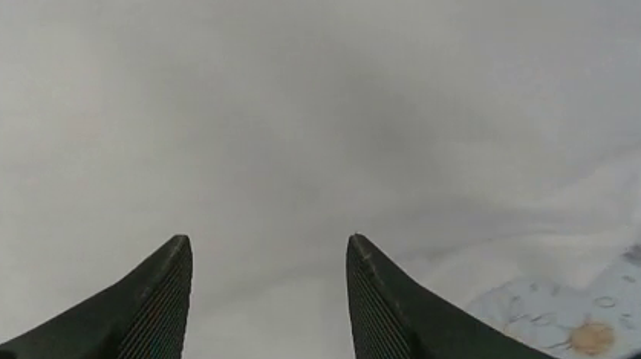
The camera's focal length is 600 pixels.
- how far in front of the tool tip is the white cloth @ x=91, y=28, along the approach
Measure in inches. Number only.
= 6.3
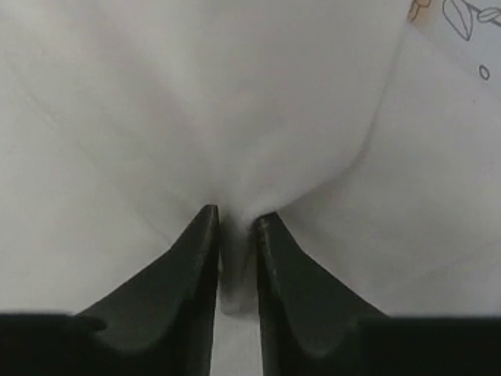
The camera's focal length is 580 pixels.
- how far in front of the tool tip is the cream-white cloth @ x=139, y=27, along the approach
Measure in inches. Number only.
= 1.4
